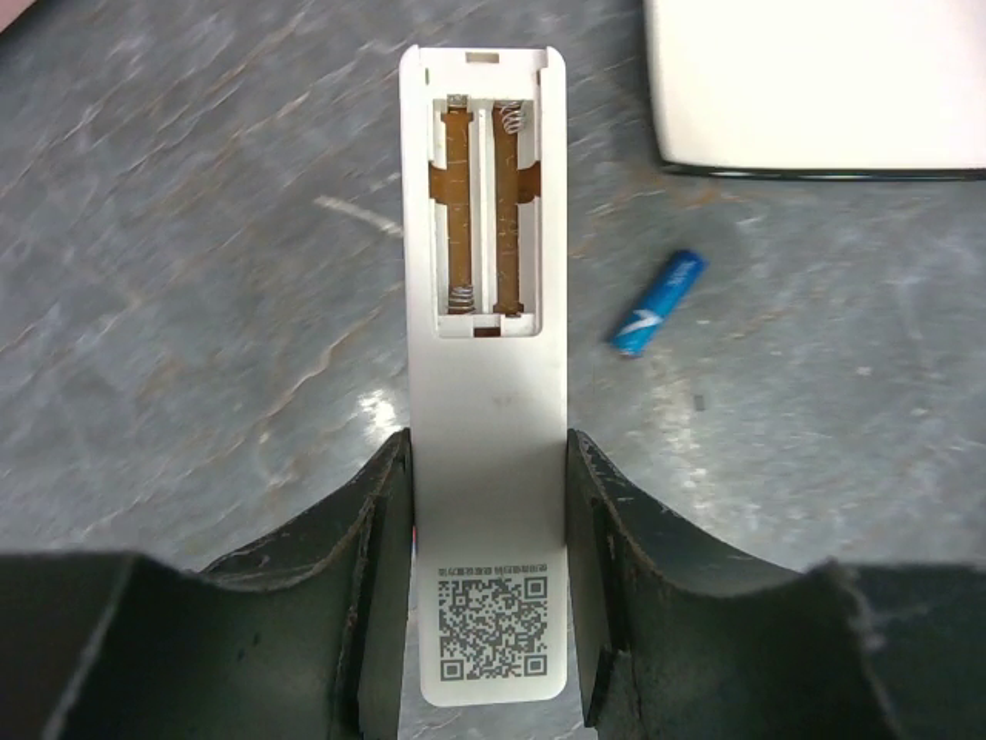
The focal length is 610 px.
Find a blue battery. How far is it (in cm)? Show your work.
Location: (686, 265)
Opposite edges: (621, 353), (695, 252)
Apparent span = sqrt((695 - 621)**2 + (353 - 252)**2) = 125 px
Real span ~ 4.3 cm
Distance from the camera = focal length * real span / apparent span = 610 * 4.3 / 125 = 21.0 cm
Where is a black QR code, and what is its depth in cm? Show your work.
Location: (490, 617)
Opposite edges: (439, 629), (545, 626)
Apparent span = sqrt((545 - 439)**2 + (629 - 626)**2) = 106 px
Real span ~ 2.5 cm
Distance from the camera = focal length * real span / apparent span = 610 * 2.5 / 106 = 14.4 cm
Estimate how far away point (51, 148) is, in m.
0.21
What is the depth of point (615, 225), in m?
0.21
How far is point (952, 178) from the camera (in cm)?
20.8
